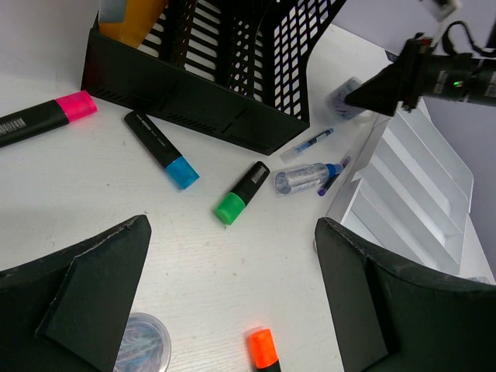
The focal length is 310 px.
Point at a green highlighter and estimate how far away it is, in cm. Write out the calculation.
Pixel: (236, 201)
Edges: (235, 186), (250, 199)
Size in the image = √((250 - 235)² + (199 - 186)²) = 20 px
Actual size ≈ 2.5 cm
Depth = focal length · actual size / size in the image = 310 · 2.5 / 20 = 38.8 cm
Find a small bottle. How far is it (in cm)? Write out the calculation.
Pixel: (302, 178)
Edges: (306, 166), (311, 186)
Size in the image = √((311 - 306)² + (186 - 166)²) = 21 px
Actual size ≈ 3.0 cm
Depth = focal length · actual size / size in the image = 310 · 3.0 / 21 = 44.3 cm
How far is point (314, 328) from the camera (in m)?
0.38
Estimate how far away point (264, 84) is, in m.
0.48
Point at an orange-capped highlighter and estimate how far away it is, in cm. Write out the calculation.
Pixel: (262, 349)
Edges: (252, 355), (275, 349)
Size in the image = √((275 - 252)² + (355 - 349)²) = 24 px
Actual size ≈ 2.6 cm
Depth = focal length · actual size / size in the image = 310 · 2.6 / 24 = 33.6 cm
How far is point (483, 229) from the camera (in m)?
0.74
